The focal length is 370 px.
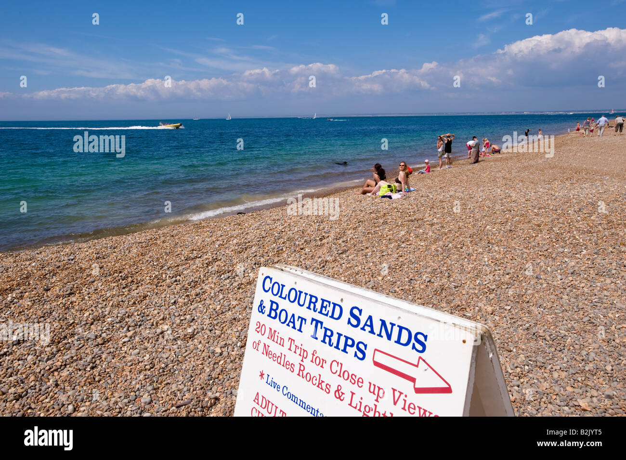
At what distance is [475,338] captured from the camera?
1.94 metres

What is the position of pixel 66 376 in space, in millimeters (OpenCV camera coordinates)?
(-3496, 2074, 5176)

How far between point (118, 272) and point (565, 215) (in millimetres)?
11277

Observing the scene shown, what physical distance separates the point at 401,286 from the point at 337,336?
15.5 feet

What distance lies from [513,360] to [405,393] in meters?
3.52

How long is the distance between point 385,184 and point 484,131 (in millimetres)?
71573

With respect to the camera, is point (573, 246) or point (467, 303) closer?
point (467, 303)

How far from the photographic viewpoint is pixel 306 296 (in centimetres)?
263

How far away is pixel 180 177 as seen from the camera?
25.9 m

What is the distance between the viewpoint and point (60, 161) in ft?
119

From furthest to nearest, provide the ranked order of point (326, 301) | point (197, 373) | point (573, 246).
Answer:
point (573, 246) > point (197, 373) > point (326, 301)

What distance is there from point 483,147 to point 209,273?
2826 cm

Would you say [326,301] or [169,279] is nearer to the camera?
[326,301]

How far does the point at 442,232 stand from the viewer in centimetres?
924

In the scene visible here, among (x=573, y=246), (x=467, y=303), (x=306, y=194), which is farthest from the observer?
(x=306, y=194)

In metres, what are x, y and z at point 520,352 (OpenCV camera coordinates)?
(2.80, 1.65, 4.93)

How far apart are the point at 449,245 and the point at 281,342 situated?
670 cm

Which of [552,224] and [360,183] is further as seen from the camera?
[360,183]

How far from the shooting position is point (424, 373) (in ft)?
6.73

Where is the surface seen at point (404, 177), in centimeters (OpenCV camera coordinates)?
(369, -212, 1477)

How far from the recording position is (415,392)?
2061mm

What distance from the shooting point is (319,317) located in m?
2.52

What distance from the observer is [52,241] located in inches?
511
